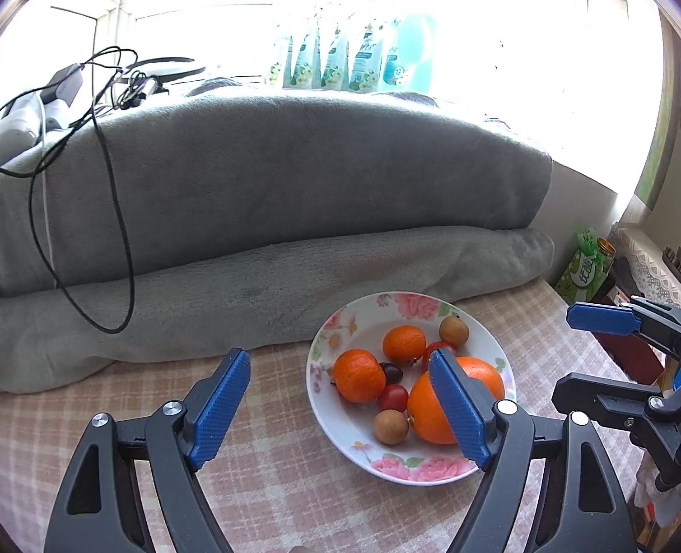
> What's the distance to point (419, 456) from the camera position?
about 16.2cm
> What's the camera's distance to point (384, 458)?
about 15.4cm
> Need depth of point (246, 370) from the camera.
about 11.0cm
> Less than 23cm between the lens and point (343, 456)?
yes
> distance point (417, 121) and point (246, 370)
about 23.2cm
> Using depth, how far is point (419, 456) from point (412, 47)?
about 66.6cm
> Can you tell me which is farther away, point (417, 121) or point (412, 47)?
point (412, 47)
